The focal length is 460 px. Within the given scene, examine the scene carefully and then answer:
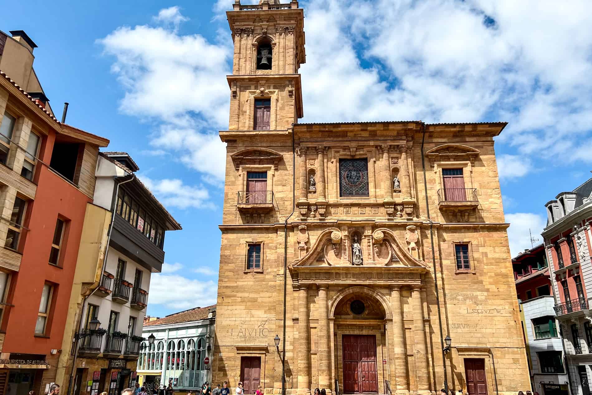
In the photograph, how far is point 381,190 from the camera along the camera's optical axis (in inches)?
1130

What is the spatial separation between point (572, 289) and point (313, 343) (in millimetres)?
19755

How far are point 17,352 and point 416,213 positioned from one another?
70.0 feet

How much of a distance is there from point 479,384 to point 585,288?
11.8 m

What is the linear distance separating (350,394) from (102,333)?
1315cm

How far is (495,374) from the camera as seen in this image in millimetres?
24969

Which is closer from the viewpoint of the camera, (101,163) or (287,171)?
(101,163)

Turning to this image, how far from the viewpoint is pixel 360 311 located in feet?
88.4

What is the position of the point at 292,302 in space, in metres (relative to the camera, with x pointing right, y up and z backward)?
(-0.19, -5.97, -26.50)

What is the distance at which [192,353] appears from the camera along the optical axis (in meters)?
38.5

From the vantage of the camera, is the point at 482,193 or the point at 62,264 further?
the point at 482,193

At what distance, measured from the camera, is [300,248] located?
27297 mm

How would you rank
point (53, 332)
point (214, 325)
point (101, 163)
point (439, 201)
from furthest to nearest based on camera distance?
1. point (214, 325)
2. point (439, 201)
3. point (101, 163)
4. point (53, 332)

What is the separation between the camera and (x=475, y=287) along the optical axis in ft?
87.4

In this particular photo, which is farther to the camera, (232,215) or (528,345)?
(528,345)

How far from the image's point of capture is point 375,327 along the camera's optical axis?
2638cm

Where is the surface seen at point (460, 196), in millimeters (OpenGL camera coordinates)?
(10107, 38, -28641)

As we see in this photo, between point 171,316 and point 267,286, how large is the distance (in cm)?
2698

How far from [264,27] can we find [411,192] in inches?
625

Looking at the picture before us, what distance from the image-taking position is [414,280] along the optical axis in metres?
26.2

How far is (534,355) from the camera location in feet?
124

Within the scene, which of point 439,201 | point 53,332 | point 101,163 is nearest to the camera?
point 53,332

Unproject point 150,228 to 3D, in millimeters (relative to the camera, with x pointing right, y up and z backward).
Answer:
(-9248, -1967, -29641)
